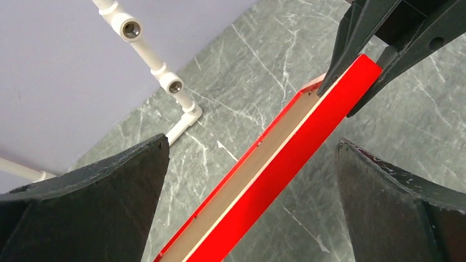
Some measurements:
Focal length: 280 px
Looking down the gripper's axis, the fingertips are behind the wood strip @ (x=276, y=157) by 1.6 centimeters.
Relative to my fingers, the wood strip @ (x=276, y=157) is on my right.
